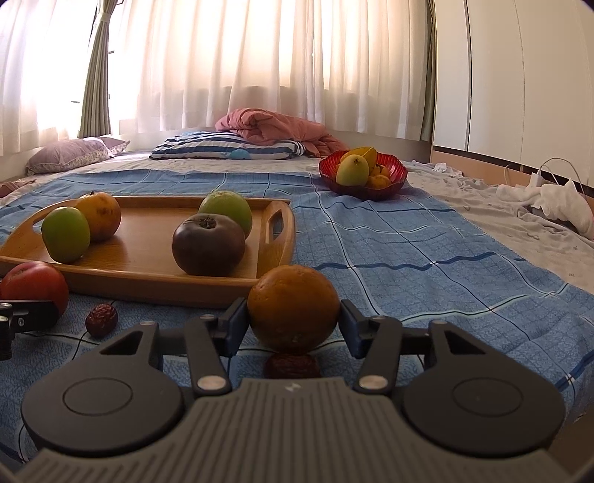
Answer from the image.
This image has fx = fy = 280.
0.7 in of clearance, enough for the brownish-orange round fruit at column 293, row 307? True or false? Answer: False
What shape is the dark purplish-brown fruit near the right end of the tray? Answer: It is round and slightly flattened.
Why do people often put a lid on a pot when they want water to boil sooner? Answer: A lid traps heat and steam, so the water heats up faster.
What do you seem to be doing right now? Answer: I seem to be gripping a round orange fruit, perhaps to move it to the wooden tray.
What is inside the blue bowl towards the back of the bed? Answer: The bowl is actually red, and it holds yellow fruit.
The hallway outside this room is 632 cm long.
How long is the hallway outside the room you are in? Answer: The hallway is 632 cm long.
How far back from the lens is the brownish-orange round fruit at column 293, row 307 in inches? Digits only. Answer: 5
